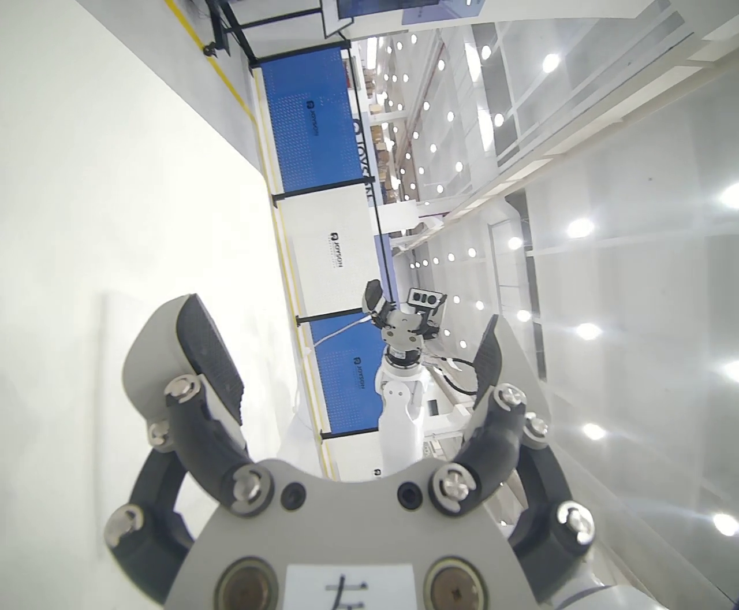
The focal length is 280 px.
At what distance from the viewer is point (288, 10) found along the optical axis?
223.8cm

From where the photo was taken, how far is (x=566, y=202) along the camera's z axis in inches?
208.79

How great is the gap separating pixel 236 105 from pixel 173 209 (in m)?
2.676

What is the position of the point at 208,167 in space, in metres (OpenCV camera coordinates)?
(-0.222, -0.204, 0.397)

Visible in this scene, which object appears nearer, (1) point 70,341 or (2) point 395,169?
(1) point 70,341

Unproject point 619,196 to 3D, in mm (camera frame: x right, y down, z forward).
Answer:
(4440, -1861, 4401)

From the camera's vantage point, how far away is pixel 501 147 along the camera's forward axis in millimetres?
6341

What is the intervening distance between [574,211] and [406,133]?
5.333 metres

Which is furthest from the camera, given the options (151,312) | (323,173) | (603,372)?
(603,372)

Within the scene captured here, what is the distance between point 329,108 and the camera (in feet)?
9.283

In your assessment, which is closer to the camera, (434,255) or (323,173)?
(323,173)

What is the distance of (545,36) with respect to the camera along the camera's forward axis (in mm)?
4753

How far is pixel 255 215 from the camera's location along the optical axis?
57.1 centimetres

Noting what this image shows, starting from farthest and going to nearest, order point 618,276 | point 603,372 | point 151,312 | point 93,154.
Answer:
1. point 603,372
2. point 618,276
3. point 151,312
4. point 93,154

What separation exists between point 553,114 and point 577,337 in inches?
174.57

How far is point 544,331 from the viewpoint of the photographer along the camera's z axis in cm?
624.8

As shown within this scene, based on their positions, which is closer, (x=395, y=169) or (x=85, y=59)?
(x=85, y=59)

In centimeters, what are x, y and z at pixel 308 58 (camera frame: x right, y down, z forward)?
(-52.8, -259.2, 276.1)

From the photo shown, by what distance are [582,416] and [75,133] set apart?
7743 millimetres

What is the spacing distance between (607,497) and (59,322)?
8307 millimetres

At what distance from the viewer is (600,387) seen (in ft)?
16.928

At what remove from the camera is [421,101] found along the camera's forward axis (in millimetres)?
7815

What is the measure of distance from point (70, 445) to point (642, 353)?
21.791 feet
